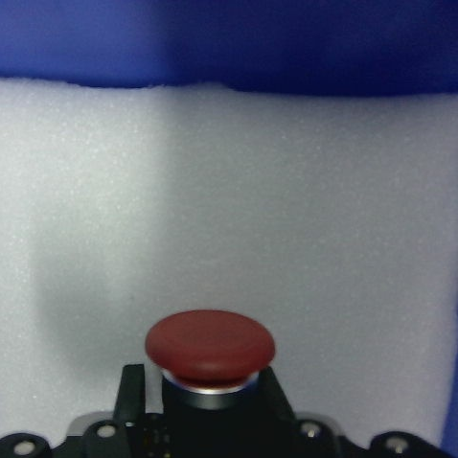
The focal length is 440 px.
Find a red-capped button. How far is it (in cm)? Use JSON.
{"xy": [212, 349], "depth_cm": 12.6}
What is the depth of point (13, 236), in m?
0.15
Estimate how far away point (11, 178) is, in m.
0.15
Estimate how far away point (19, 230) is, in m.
0.15
